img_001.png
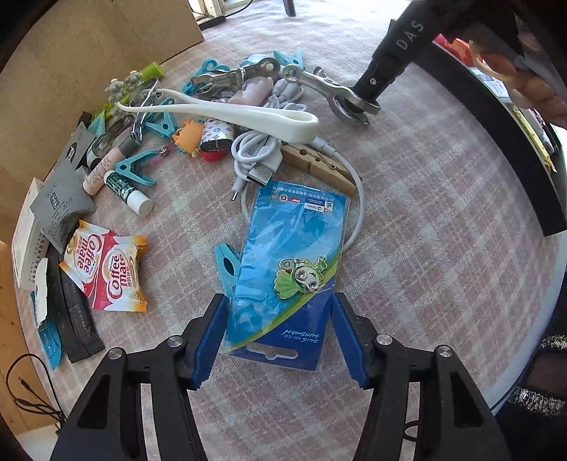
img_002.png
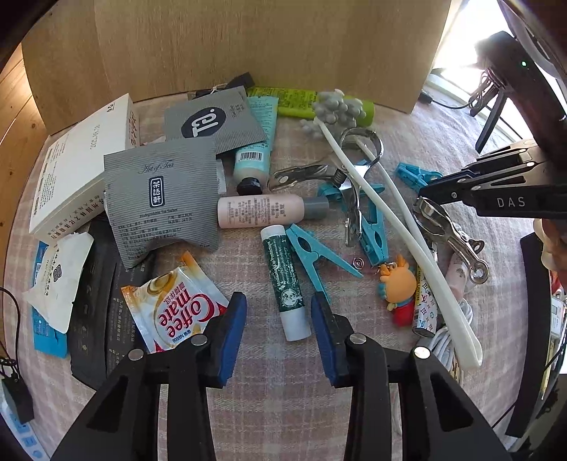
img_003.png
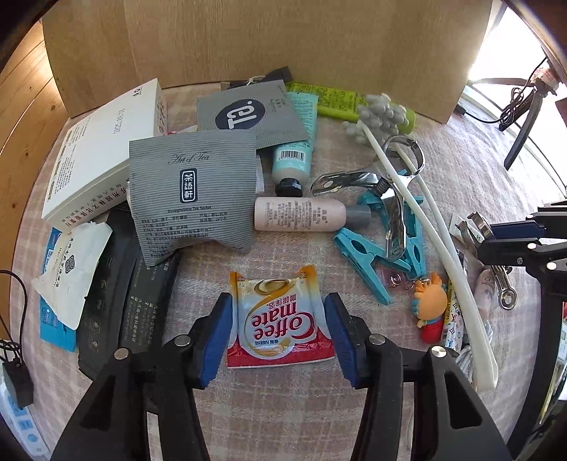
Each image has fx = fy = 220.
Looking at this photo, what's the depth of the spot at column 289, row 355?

About 4.3 in.

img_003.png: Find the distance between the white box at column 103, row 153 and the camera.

It's 4.2 in away.

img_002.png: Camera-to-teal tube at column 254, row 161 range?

Looks like 5.4 in.

